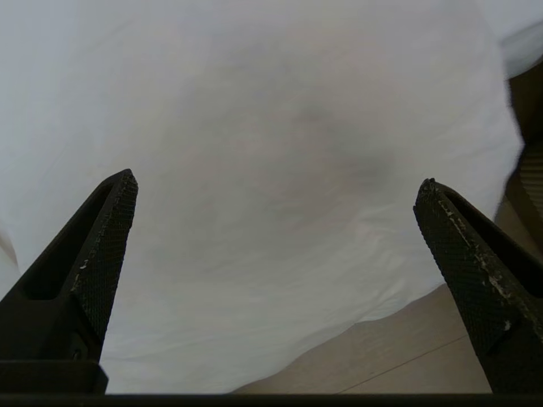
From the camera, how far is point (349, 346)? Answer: 80.0 cm.
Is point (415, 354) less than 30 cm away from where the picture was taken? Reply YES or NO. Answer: NO.
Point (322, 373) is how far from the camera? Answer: 81.8 cm.
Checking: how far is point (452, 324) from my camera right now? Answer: 76.8 cm.
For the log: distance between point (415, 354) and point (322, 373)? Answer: 20.6 cm.
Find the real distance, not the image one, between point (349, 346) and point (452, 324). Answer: 21.7 cm.
